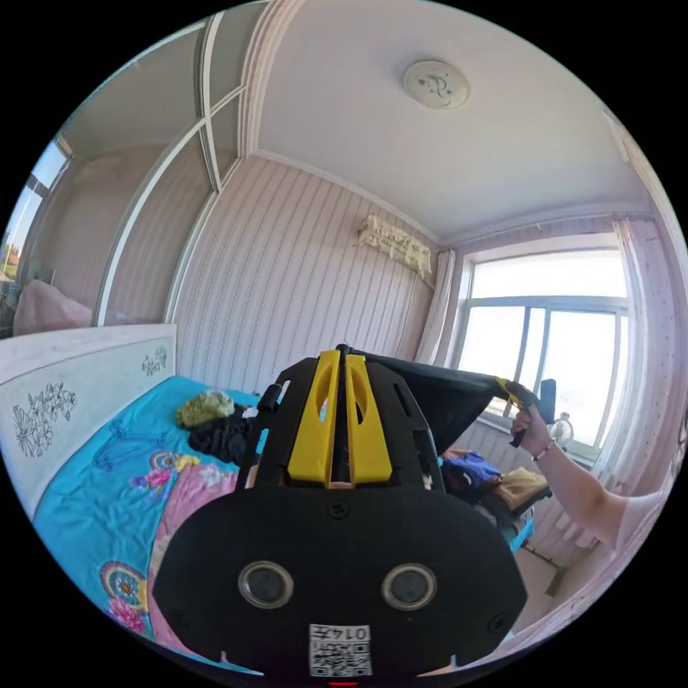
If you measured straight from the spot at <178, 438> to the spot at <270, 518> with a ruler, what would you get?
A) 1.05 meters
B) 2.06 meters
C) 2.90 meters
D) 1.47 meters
D) 1.47 meters
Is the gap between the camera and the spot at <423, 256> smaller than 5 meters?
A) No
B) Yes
B) Yes
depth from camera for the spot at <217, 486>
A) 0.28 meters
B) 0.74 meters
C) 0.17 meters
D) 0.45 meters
B) 0.74 meters
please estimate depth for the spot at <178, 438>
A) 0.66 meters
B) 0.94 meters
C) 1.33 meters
B) 0.94 meters
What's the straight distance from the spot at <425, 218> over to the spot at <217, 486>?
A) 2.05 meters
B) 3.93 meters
B) 3.93 meters
